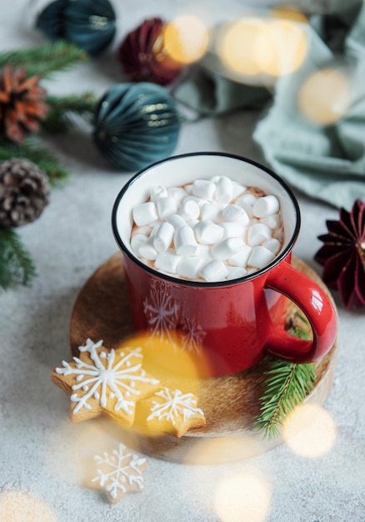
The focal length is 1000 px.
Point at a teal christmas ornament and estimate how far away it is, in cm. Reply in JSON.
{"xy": [136, 125], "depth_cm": 67.0}
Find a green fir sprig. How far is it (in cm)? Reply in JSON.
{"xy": [284, 388], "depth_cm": 52.1}
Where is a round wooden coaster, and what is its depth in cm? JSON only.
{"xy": [212, 394], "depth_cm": 53.1}
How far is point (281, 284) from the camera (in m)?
0.494
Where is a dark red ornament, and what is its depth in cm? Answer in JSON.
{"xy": [147, 54], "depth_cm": 74.2}
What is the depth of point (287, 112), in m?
0.706
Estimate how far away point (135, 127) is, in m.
0.671
